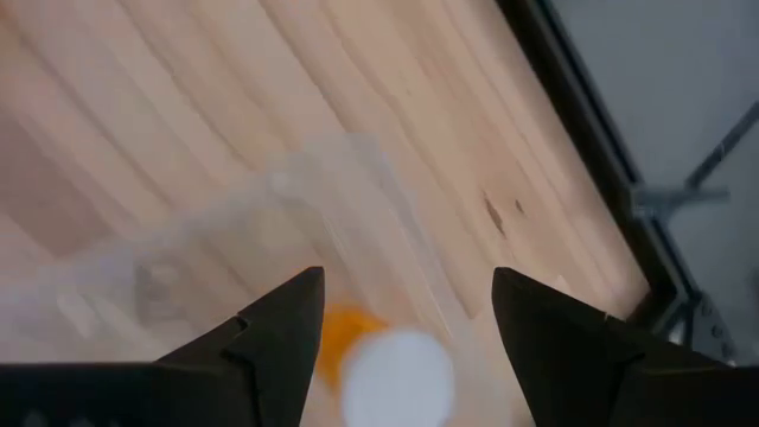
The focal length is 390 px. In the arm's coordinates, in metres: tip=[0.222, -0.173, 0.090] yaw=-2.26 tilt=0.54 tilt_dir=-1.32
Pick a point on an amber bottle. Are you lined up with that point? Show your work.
Amber bottle: pixel (387, 362)
Going straight down, the gripper lands at: (332, 262)
Error right in the image: about 0.006 m
Error up in the image: about -0.034 m
Image right, in the arm's axes = (cos(yaw), sin(yaw)) = (cos(-2.26), sin(-2.26)) = (-0.636, -0.772)
Image up, in the arm's axes = (-sin(yaw), cos(yaw)) = (0.772, -0.636)
Move = error right * image right + error up * image up = 0.006 * (-0.636, -0.772) + (-0.034) * (0.772, -0.636) = (-0.030, 0.017) m
Target = tip + move = (0.222, -0.173) + (-0.030, 0.017) = (0.192, -0.156) m
Distance to move = sqrt((-0.030)^2 + 0.017^2) = 0.034 m
Lined up (within 0.02 m)? 0.034 >= 0.02, so no
